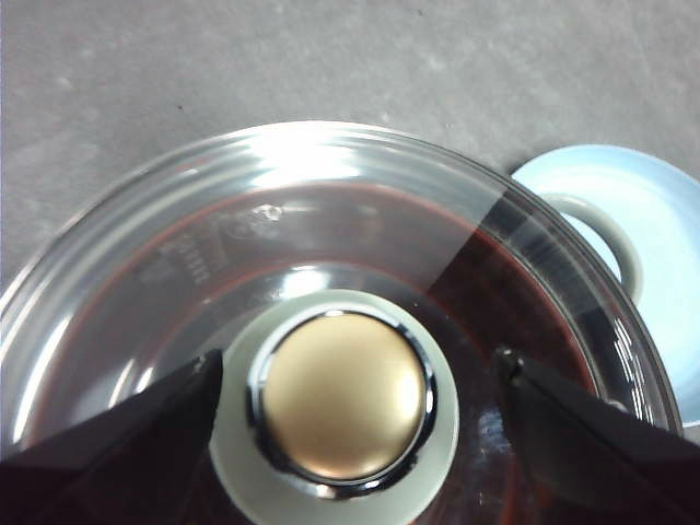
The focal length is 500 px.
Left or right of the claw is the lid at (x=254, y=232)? Left, that's it.
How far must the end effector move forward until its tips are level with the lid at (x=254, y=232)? 9.7 centimetres along the approach axis.
